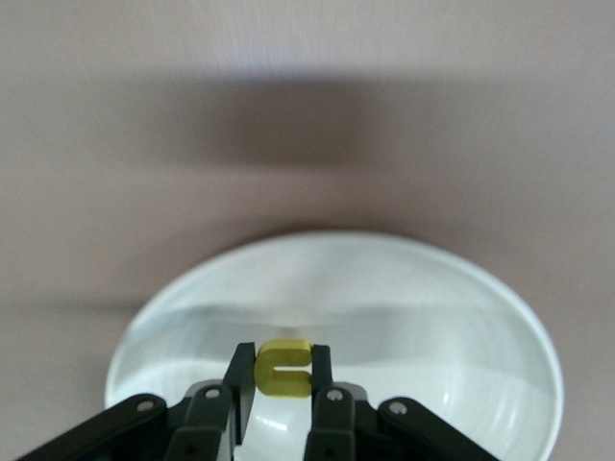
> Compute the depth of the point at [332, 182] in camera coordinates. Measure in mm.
In camera coordinates, the point at [332, 182] has a depth of 149 mm.
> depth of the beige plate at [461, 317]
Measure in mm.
The estimated depth of the beige plate at [461, 317] from the camera is 161 mm.
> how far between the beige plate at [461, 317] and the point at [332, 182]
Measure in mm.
The distance separating the beige plate at [461, 317] and the point at [332, 182] is roughly 81 mm.
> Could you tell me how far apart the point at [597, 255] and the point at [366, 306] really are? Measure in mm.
Between the point at [597, 255] and the point at [366, 306], the distance is 101 mm.
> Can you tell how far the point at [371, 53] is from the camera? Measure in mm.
The camera is separated from the point at [371, 53] by 131 mm.
